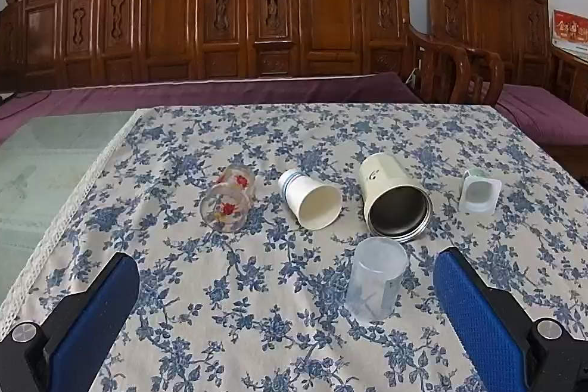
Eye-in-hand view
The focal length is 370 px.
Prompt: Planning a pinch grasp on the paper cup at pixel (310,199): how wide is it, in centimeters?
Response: approx. 6.4 cm

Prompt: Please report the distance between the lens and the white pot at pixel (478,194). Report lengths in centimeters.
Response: approx. 51.6 cm

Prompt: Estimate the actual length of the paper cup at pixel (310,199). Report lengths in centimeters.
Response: approx. 9.0 cm

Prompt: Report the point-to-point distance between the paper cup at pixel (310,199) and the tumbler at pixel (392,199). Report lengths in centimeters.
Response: approx. 11.5 cm

